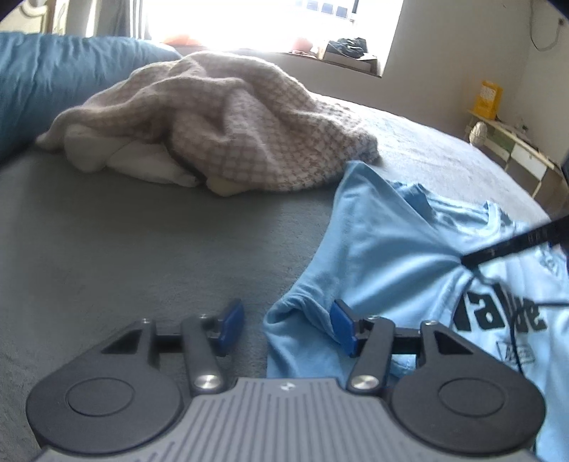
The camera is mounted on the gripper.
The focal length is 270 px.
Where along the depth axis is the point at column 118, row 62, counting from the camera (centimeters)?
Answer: In this image, the depth of the point at column 118, row 62 is roughly 42.6 centimeters.
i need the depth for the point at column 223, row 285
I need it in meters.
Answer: Looking through the camera, the point at column 223, row 285 is about 0.172 meters away.
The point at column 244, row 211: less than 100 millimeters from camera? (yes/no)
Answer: No.
